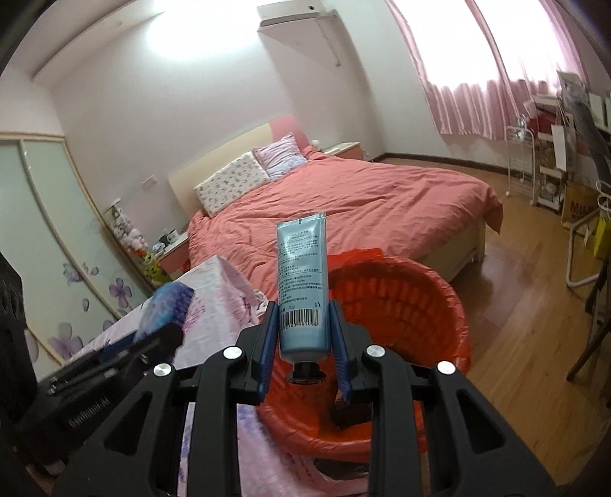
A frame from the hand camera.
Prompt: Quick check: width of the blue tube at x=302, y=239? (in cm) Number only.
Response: 2.5

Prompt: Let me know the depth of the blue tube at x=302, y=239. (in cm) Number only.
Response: 14.1

